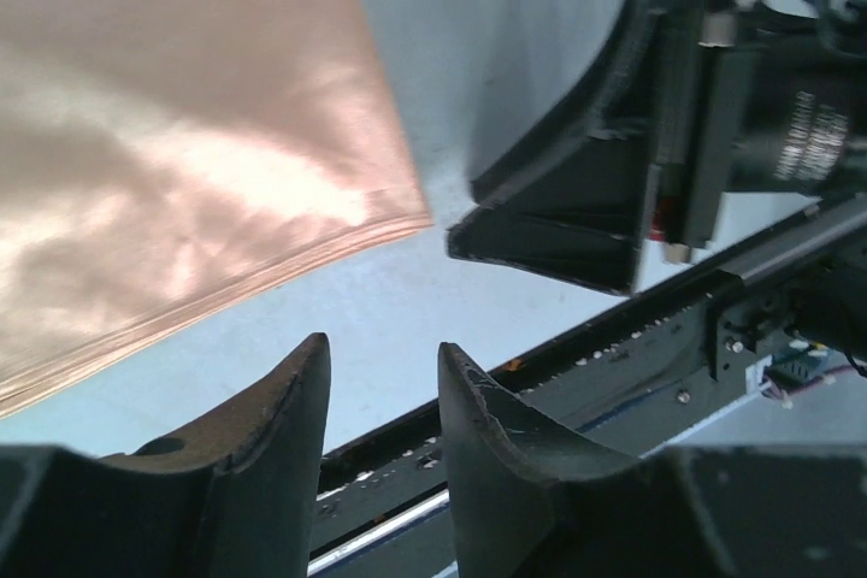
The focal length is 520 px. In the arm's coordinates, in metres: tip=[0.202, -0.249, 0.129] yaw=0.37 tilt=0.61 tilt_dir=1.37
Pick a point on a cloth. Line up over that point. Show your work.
Cloth: at (140, 151)
Going straight down, the gripper lands at: (295, 243)
Offset right in the image ≈ -0.063 m
Offset up in the image ≈ 0.048 m
Image right, in the arm's axes = (cos(yaw), sin(yaw)) = (cos(0.37), sin(0.37)) = (0.932, 0.362)
Image up, in the arm's axes = (-sin(yaw), cos(yaw)) = (-0.362, 0.932)
Move = offset right · image right + offset up · image up = -0.063 · (0.932, 0.362) + 0.048 · (-0.362, 0.932) = (-0.076, 0.022) m
Target = tip + move = (0.202, -0.249) + (-0.076, 0.022) = (0.126, -0.227) m
Length of the move = √((-0.076)² + 0.022²) = 0.079 m
Lined up before moving (within 0.02 m)? 0.079 ≥ 0.02, so no
